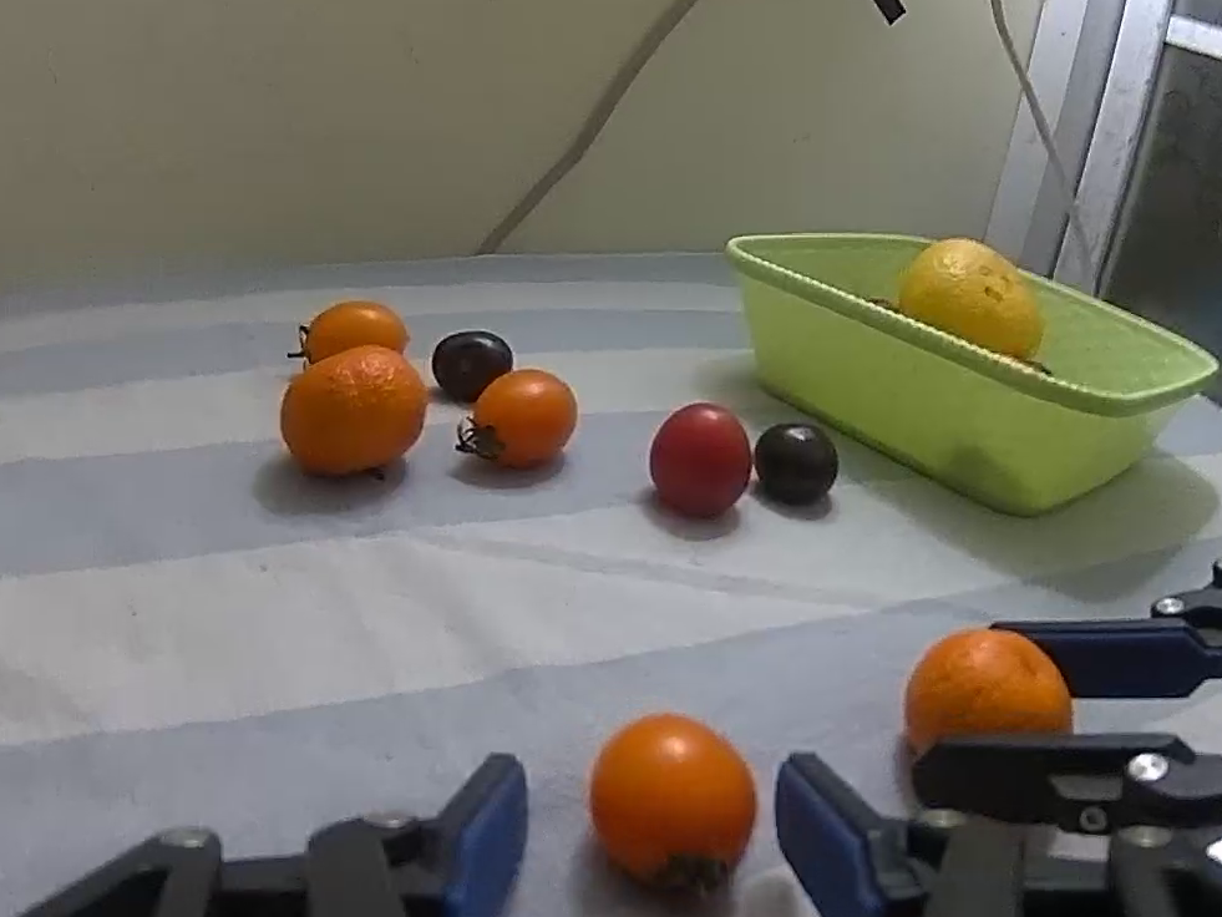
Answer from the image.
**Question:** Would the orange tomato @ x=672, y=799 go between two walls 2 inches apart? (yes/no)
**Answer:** yes

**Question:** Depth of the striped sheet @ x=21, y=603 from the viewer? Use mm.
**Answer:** 183 millimeters

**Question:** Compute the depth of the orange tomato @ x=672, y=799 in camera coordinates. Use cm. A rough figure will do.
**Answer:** 14 centimeters

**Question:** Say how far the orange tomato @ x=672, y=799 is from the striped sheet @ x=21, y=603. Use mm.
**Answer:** 163 millimeters

